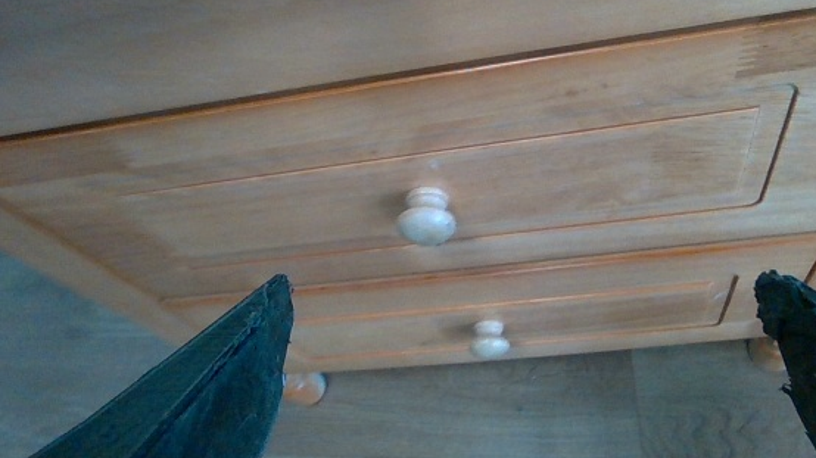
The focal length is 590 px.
the round wooden knob seen at (427, 224), width
Tell me briefly.
2.2 centimetres wide.
